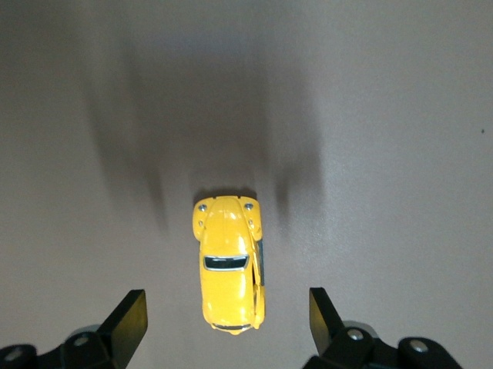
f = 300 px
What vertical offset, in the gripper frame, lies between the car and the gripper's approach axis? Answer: Up: 1.3 cm
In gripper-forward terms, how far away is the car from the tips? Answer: 1.4 cm
